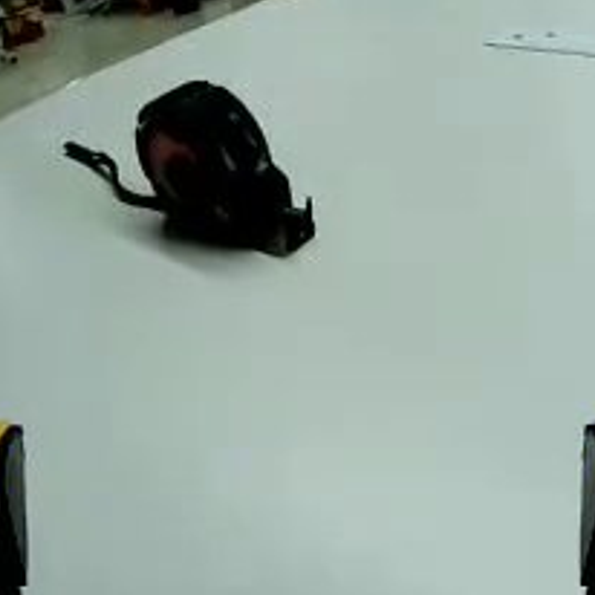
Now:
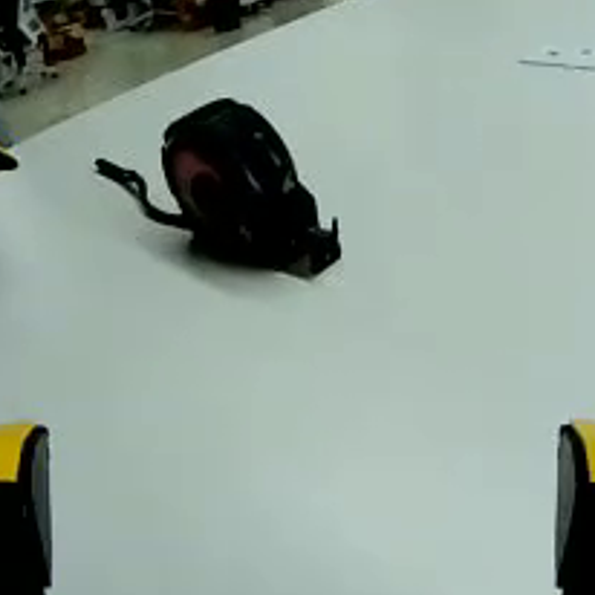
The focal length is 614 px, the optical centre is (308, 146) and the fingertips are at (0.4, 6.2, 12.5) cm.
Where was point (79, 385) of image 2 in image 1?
[59, 370]
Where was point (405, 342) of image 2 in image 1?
[384, 321]
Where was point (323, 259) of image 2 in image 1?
[298, 237]
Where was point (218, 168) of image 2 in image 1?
[193, 149]
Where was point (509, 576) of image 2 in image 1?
[519, 572]
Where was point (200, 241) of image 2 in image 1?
[175, 222]
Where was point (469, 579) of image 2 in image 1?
[469, 574]
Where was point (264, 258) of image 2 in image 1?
[241, 238]
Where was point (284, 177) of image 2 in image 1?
[259, 158]
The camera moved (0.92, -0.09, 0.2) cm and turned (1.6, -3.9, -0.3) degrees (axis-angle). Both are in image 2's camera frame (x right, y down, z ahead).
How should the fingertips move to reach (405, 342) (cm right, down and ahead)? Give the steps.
Match in image 1: (384, 321)
Lens distortion: too large to triangulate
Depth ≈ 26.1 cm
Right of the camera ≈ 4.3 cm
Down from the camera ≈ 8.7 cm
From the fingertips = (right, down, depth) - fingertips = (4.3, 8.7, 26.1) - (0.4, 6.2, 12.5) = (3.9, 2.5, 13.6) cm
Would closing now pinch that exact spot? no
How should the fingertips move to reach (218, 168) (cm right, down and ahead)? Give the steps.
Match in image 1: (193, 149)
Lens distortion: small
Without the rotation = (193, 149) rotated by (-1.6, 3.9, 0.3) degrees = (236, 166)
Disparity in x = 236 - 218 = 18 px
Pixels from centre = 236 - 308 = -72 px
Depth = (focal length · move right - pixels from centre · move ahead) / disparity = (614 · 0.92 - (-72) · 0.2) / 18 = (564.88 - (-14.4)) / 18 = 579.28 / 18 = 32.2 cm
Right of the camera = (x - centre x) · depth / focal length = (218 - 308) · 32.2 / 614 = -4.7 cm
Down from the camera = (y - centre y) · depth / focal length = (168 - 146) · 32.2 / 614 = 1.2 cm
From the fingertips = (right, down, depth) - fingertips = (-4.7, 1.2, 32.2) - (0.4, 6.2, 12.5) = (-5.1, -5.0, 19.7) cm
Would closing now pinch that exact spot? no
